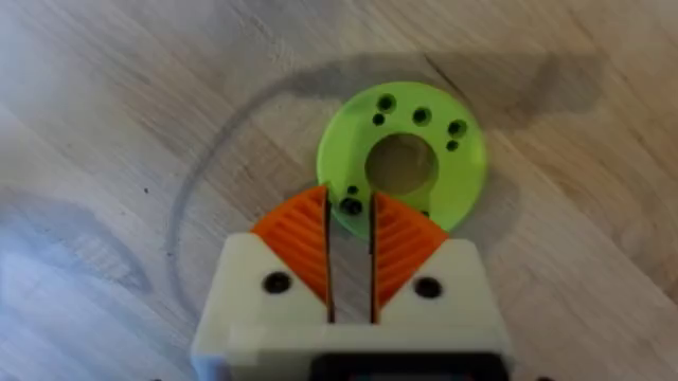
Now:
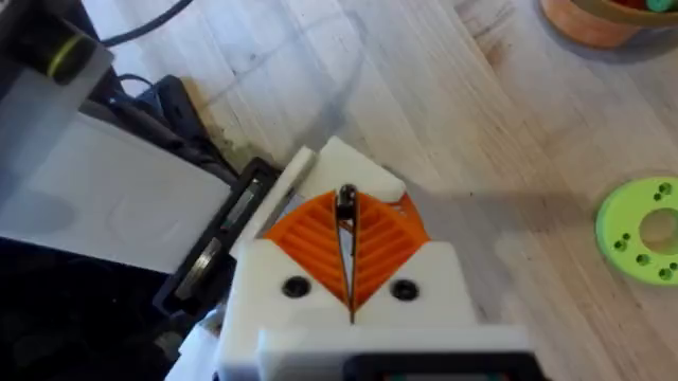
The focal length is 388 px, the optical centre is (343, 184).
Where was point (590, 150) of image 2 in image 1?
[281, 70]
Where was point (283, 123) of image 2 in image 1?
out of view
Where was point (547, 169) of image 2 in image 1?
[233, 119]
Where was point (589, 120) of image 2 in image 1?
[263, 19]
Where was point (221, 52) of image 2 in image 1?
out of view
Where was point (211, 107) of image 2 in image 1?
out of view
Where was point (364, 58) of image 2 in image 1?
out of view
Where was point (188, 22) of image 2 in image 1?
out of view
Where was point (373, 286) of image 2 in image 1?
on the gripper
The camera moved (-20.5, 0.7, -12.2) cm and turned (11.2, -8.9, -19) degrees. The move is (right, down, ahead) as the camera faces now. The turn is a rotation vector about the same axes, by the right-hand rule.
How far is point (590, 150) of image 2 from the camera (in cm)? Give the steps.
Same point in image 1: (281, 70)
Lens distortion: small
Without the rotation = (281, 70) rotated by (-11.2, 8.9, 19) degrees = (368, 145)
Parallax in x = 368 − 590 = -222 px
Pixels from centre = 368 − 343 = 25 px
Depth = (focal length × move right − pixels from centre × move ahead) ÷ parallax = (388 × (-20.5) − 25 × (-12.2)) ÷ (-222) = (-7954 − (-305)) ÷ (-222) = -7649 ÷ (-222) = 34.5 cm
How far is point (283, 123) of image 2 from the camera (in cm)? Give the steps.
Same point in image 1: out of view, so can't triangulate
Depth ≈ 41.4 cm
